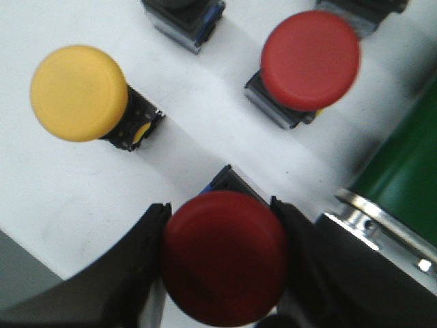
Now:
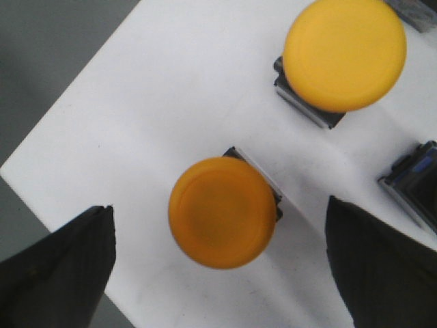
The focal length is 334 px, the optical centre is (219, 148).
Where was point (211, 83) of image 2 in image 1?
[94, 24]
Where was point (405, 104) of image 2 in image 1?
[261, 27]
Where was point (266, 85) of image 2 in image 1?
[144, 21]
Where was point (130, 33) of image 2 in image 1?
out of view
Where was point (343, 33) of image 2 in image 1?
out of view
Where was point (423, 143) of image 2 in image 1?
hidden
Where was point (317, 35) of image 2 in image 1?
out of view
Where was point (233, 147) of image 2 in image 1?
hidden
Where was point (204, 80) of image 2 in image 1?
[87, 22]
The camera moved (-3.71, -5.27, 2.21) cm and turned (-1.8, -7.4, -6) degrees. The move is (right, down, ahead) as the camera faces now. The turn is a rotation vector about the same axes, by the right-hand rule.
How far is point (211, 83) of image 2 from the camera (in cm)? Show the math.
Same point in image 1: (94, 24)
Lens distortion: small
With the camera's turn undone = (94, 24) rotated by (1.8, 7.4, 6) degrees = (153, 7)
Disparity in y = 7 - 83 = -76 px
Pixels from centre = 7 - 148 = -141 px
Depth = (focal length * move down - pixels from centre * move ahead) / disparity = (334 * (-5.27) - (-141) * 2.21) / (-76) = (-1760.18 - (-311.61)) / (-76) = -1448.57 / (-76) = 19.1 cm
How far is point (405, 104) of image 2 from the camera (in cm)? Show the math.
Same point in image 1: (261, 27)
Lens distortion: small
With the camera's turn undone = (261, 27) rotated by (1.8, 7.4, 6) degrees = (320, 19)
Disparity in x = 320 - 405 = -85 px
Pixels from centre = 320 - 219 = 101 px
Depth = (focal length * move right - pixels from centre * move ahead) / disparity = (334 * (-3.71) - 101 * 2.21) / (-85) = (-1239.14 - 223.21) / (-85) = -1462.35 / (-85) = 17.2 cm
